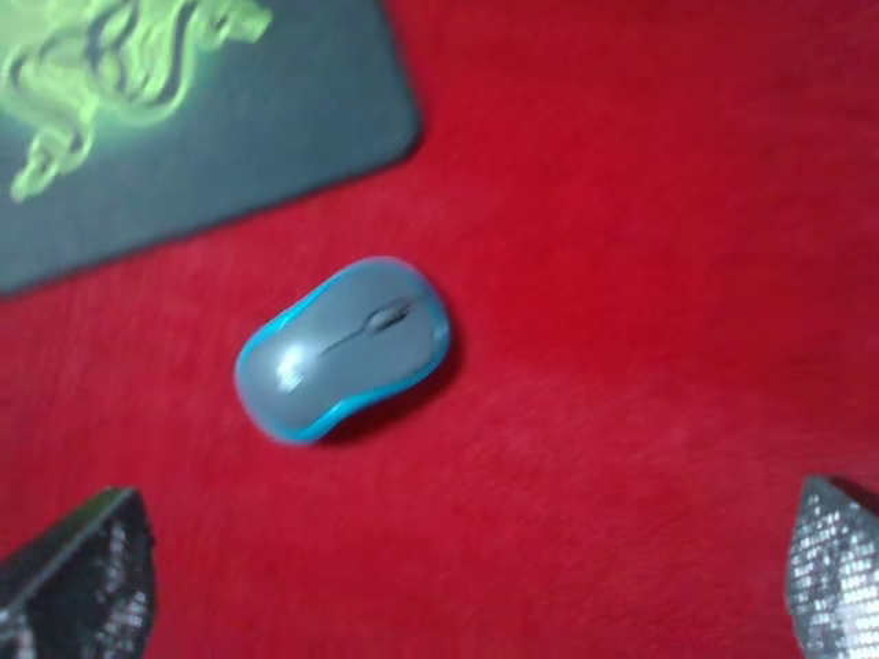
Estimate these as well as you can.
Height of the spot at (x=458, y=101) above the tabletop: 0 millimeters.
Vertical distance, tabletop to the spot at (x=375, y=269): 20 millimeters.
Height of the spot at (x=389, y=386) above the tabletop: 28 millimeters.
